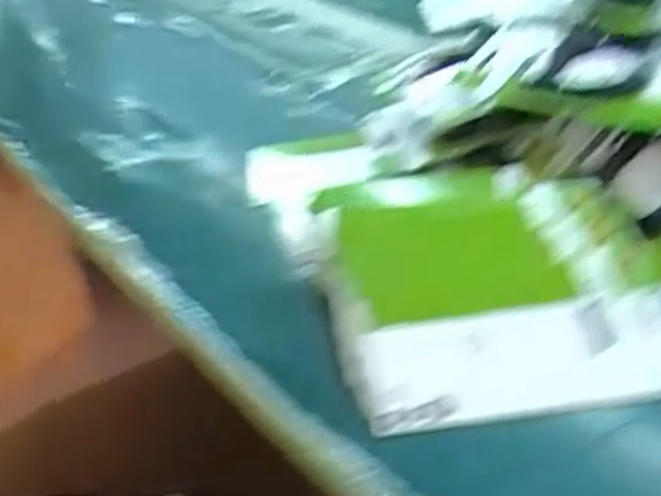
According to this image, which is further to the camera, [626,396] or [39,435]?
[39,435]

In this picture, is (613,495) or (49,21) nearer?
(613,495)

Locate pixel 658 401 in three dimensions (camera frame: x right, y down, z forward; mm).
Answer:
(179, 84, 492)

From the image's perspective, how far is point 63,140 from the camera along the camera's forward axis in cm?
89.2

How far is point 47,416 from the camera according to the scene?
40.70 inches

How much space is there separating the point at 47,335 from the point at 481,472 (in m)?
1.401

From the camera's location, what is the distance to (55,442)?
3.396ft

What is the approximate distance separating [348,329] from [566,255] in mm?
147

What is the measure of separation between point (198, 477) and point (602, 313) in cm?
64.8

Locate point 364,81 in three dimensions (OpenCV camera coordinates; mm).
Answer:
(36, -176, 947)

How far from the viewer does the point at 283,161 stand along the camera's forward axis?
32.23 inches

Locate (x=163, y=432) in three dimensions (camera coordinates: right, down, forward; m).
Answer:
(-0.194, 0.214, 1.035)

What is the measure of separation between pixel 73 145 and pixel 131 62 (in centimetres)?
38.5

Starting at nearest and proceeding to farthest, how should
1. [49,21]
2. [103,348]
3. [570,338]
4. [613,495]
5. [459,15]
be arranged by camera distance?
[613,495]
[570,338]
[459,15]
[49,21]
[103,348]

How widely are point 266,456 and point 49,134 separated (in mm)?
440

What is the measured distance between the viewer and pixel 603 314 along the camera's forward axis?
0.537m

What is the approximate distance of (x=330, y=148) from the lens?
79.4 cm

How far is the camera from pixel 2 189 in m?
1.538

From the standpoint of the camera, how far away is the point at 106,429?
1.033m

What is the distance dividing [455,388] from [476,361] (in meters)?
0.023

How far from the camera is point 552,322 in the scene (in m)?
0.533

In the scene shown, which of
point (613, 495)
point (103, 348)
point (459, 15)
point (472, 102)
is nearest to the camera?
point (613, 495)

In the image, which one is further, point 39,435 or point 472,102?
point 39,435
